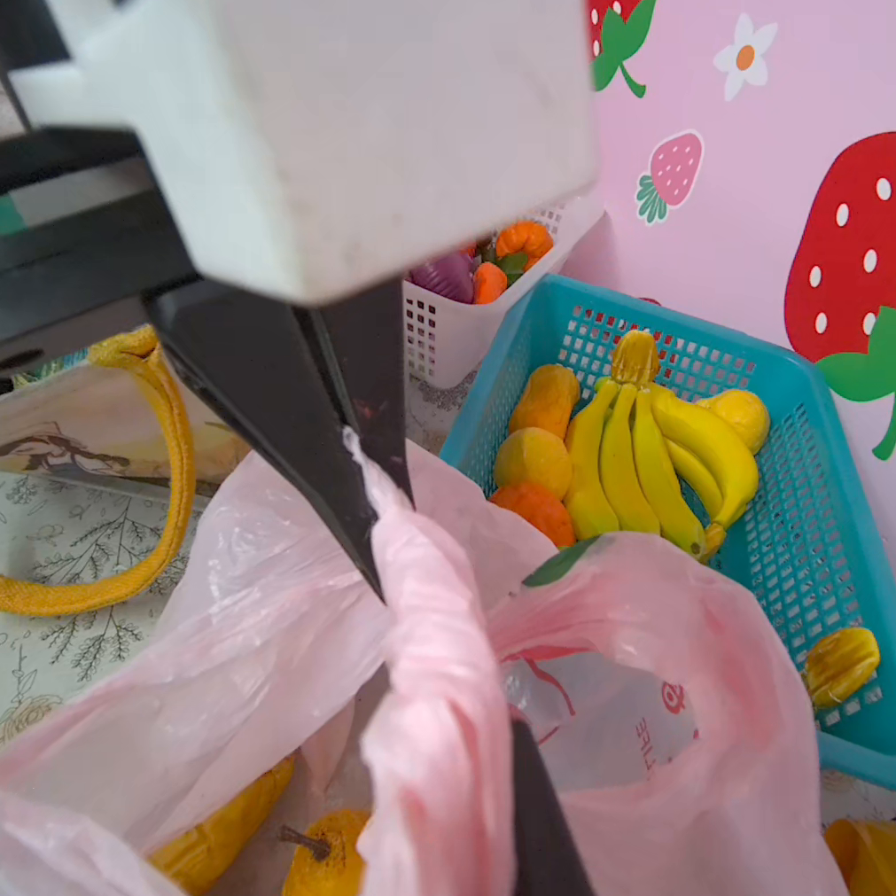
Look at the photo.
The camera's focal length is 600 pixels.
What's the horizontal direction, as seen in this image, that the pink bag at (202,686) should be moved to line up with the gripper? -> Right.
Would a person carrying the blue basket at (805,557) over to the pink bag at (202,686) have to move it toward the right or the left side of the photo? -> Left.
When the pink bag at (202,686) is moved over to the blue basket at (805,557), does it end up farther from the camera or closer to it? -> Farther.
